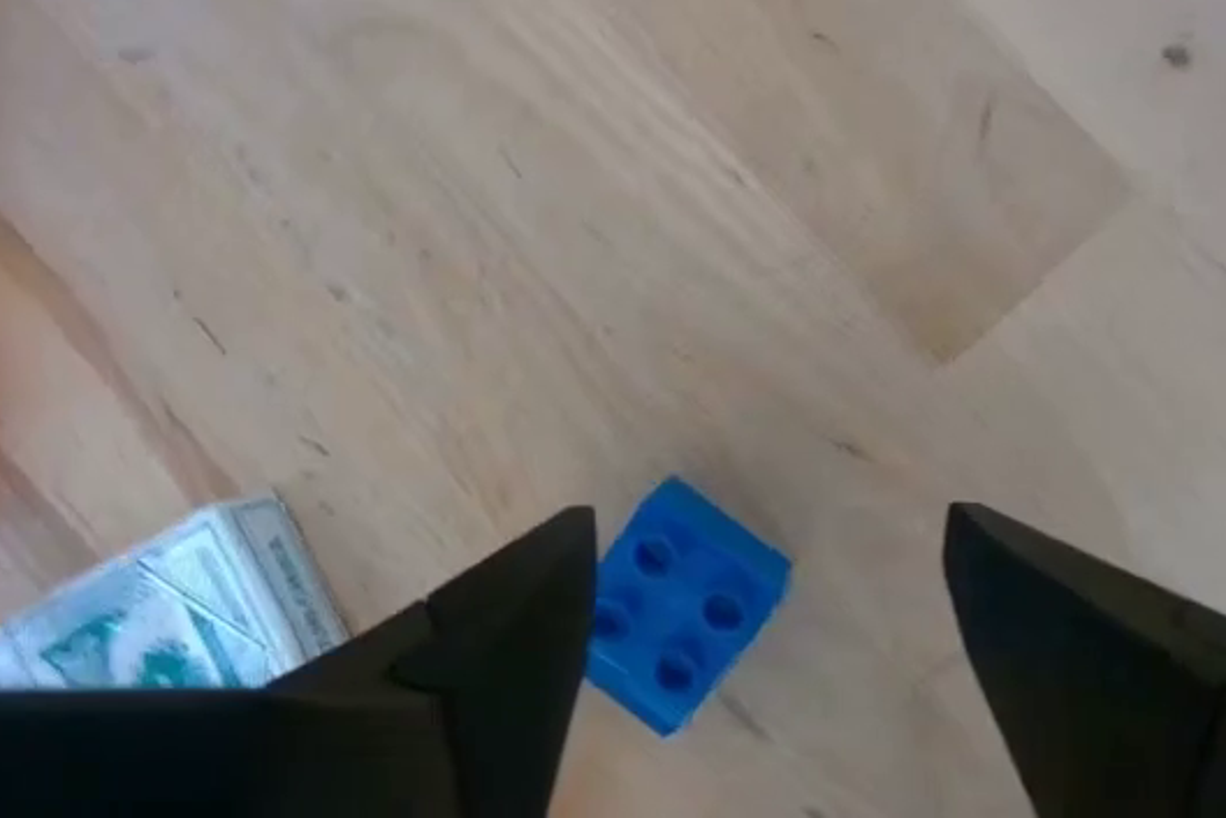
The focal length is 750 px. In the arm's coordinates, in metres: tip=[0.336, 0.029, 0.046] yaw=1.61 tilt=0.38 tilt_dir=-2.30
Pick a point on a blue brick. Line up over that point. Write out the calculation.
Blue brick: pixel (682, 599)
Going straight down, the gripper lands at: (806, 477)
Error right in the picture ≈ -0.018 m
Error up in the picture ≈ -0.018 m
Picture right, in the arm's axes = (cos(yaw), sin(yaw)) = (cos(1.61), sin(1.61)) = (-0.039, 0.999)
Picture up, in the arm's axes = (-sin(yaw), cos(yaw)) = (-0.999, -0.039)
Move = error right × picture right + error up × picture up = -0.018 × (-0.039, 0.999) + (-0.018) × (-0.999, -0.039) = (0.019, -0.017) m
Goal = tip + move = (0.336, 0.029) + (0.019, -0.017) = (0.355, 0.012) m
Length of the move = √(0.019² + (-0.017)²) = 0.025 m
Already lined up (within 0.02 m)? 0.025 ≥ 0.02, so no
